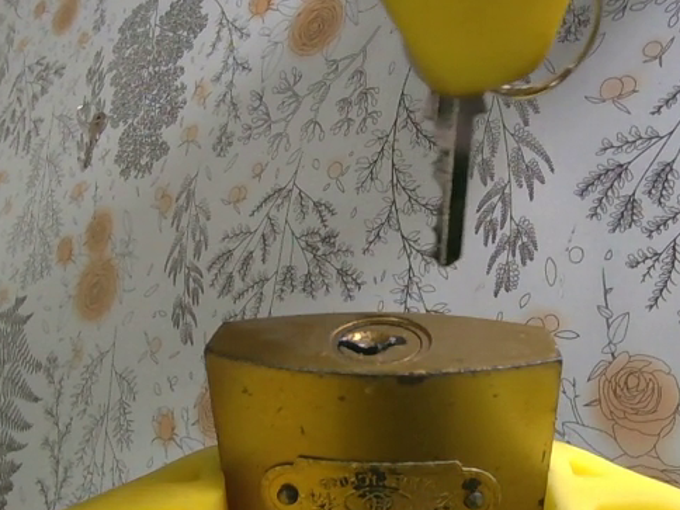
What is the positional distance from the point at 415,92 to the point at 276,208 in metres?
0.095

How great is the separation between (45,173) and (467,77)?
0.459m

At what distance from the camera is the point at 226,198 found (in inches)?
12.75

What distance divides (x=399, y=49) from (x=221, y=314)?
0.167m

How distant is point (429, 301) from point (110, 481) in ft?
0.718

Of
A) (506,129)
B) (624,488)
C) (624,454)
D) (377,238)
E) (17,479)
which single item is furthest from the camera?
(17,479)

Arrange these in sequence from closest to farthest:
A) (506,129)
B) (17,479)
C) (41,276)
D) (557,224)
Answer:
1. (557,224)
2. (506,129)
3. (17,479)
4. (41,276)

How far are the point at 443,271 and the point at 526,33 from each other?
6.79 inches

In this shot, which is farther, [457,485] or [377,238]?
[377,238]

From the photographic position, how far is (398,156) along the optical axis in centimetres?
26.2

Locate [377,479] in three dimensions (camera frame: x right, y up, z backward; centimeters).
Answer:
(0.5, -2.9, -7.0)

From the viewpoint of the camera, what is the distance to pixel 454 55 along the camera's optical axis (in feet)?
0.222

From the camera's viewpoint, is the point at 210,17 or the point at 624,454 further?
the point at 210,17

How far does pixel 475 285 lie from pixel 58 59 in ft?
1.451

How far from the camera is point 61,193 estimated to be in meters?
0.433

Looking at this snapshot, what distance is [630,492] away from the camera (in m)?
0.069

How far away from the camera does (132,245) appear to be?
36.4cm

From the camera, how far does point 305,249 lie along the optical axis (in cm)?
28.0

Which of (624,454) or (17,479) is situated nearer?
(624,454)

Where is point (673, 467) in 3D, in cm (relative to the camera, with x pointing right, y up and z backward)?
(10.9, -6.9, -16.7)

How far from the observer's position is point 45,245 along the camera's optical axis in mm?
425

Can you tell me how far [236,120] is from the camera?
33.7cm

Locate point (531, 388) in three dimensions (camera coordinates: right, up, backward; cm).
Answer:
(2.5, -1.7, -6.8)
